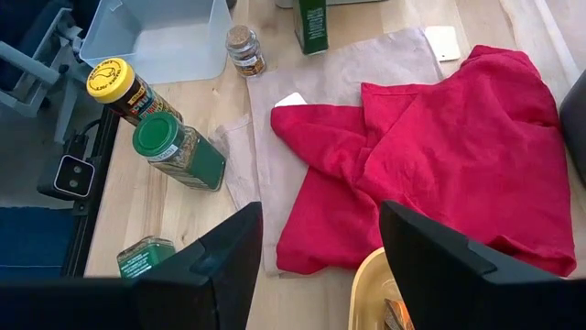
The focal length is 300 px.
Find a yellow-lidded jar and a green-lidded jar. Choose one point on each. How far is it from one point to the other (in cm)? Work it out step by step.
Yellow-lidded jar: pixel (116, 87), depth ~ 29.5 cm
Green-lidded jar: pixel (171, 145), depth ~ 25.9 cm
Gap across the image ~ 9.2 cm
Depth gap = 29.5 - 25.9 = 3.6 cm
Total distance = sqrt(gap across the image**2 + depth gap**2) = sqrt(9.2**2 + 3.6**2) = 9.9 cm
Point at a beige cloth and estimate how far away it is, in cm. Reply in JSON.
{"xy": [389, 60], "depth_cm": 36.4}
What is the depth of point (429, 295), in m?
0.076
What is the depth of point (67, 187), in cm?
34.5
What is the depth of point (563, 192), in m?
0.267
